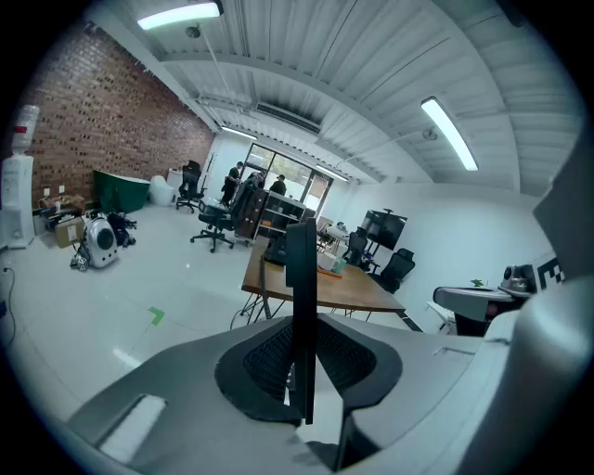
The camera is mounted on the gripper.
Calculate the distance from the spot at column 394, row 145 to the spot at column 236, row 147. Answer in meters. Round it.
4.6
Which is further into the scene, the spot at column 279, row 164 or the spot at column 205, row 228?
spot at column 279, row 164
Checking: how far is the spot at column 232, row 193 from my camera right now (meters)? Round it.
3.6
